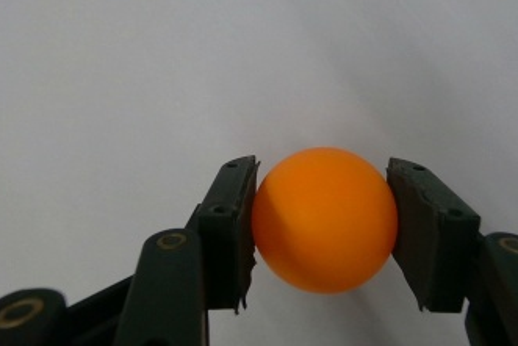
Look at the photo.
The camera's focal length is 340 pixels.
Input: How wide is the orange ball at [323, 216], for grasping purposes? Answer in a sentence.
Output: The orange ball at [323, 216] is roughly 3.6 cm across.
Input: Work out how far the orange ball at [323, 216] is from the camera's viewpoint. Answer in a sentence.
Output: The orange ball at [323, 216] sits 7.8 cm from the camera.
